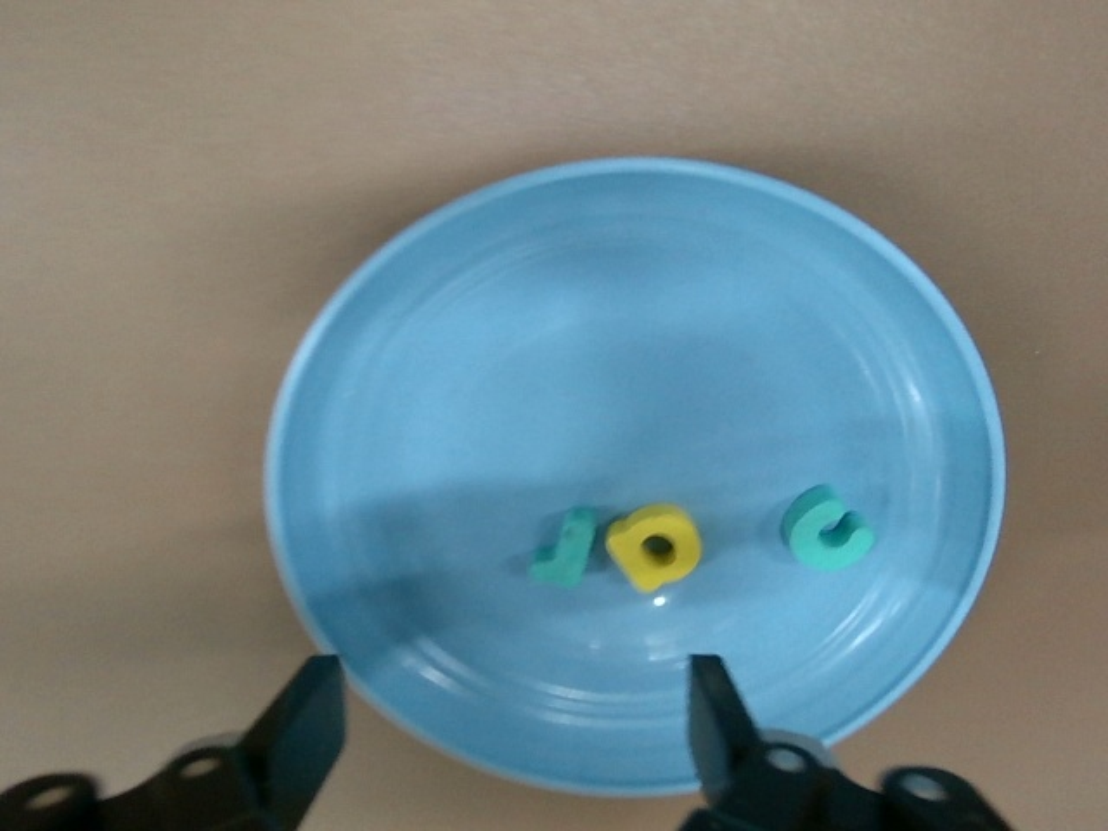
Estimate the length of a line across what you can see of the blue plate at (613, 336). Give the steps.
Real span: about 19.1 cm
Edges: (288, 589), (977, 356)
Span in the image = sqrt((977 - 288)^2 + (589 - 356)^2) = 727 px
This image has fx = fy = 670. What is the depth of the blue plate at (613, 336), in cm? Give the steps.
Depth = focal length * real span / span in the image = 670 * 19.1 / 727 = 17.6 cm
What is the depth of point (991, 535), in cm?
17.7
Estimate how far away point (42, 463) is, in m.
0.208
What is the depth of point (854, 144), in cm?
16.4
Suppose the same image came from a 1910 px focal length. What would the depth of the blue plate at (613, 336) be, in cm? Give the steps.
Depth = focal length * real span / span in the image = 1910 * 19.1 / 727 = 50.2 cm
